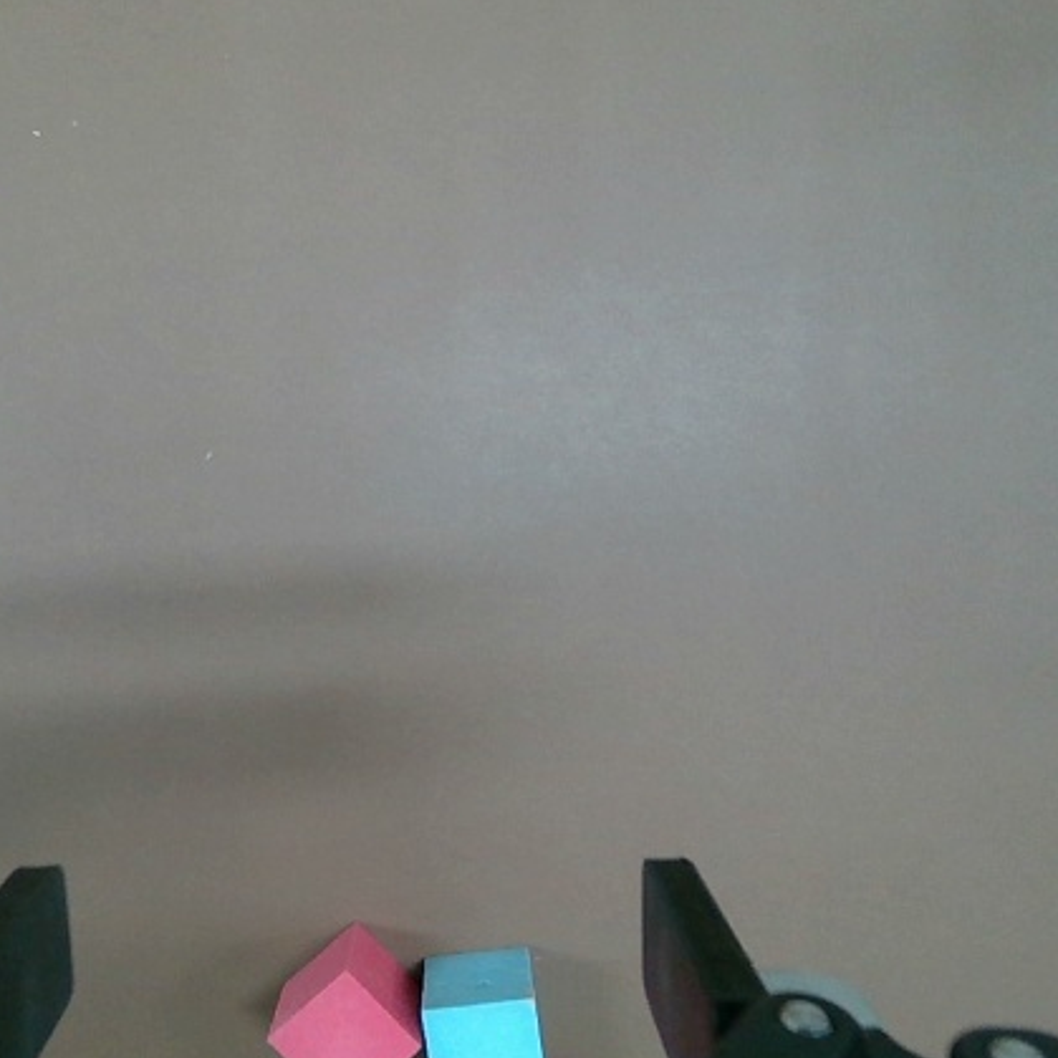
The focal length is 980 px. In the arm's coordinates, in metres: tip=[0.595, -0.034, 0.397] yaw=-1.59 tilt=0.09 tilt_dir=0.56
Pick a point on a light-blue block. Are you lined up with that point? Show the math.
Light-blue block: at (481, 1013)
Where the gripper would land: (432, 596)
Offset right in the image ≈ 0.025 m
Offset up in the image ≈ -0.219 m
Image right, in the arm's axes = (cos(yaw), sin(yaw)) = (cos(-1.59), sin(-1.59)) = (-0.019, -1.000)
Image up, in the arm's axes = (-sin(yaw), cos(yaw)) = (1.000, -0.019)
Move = offset right × image right + offset up × image up = 0.025 × (-0.019, -1.000) + (-0.219) × (1.000, -0.019) = (-0.219, -0.021) m
Goal = tip + move = (0.595, -0.034) + (-0.219, -0.021) = (0.376, -0.055) m
Length of the move = √((-0.219)² + (-0.021)²) = 0.220 m
Lined up (within 0.02 m)? 0.220 ≥ 0.02, so no
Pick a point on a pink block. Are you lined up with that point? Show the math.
Pink block: at (347, 1031)
Where the gripper would land: (432, 596)
Offset right in the image ≈ -0.047 m
Offset up in the image ≈ -0.227 m
Image right, in the arm's axes = (cos(yaw), sin(yaw)) = (cos(-1.59), sin(-1.59)) = (-0.019, -1.000)
Image up, in the arm's axes = (-sin(yaw), cos(yaw)) = (1.000, -0.019)
Move = offset right × image right + offset up × image up = -0.047 × (-0.019, -1.000) + (-0.227) × (1.000, -0.019) = (-0.226, 0.051) m
Goal = tip + move = (0.595, -0.034) + (-0.226, 0.051) = (0.369, 0.017) m
Length of the move = √((-0.226)² + 0.051²) = 0.232 m
Lined up (within 0.02 m)? 0.232 ≥ 0.02, so no
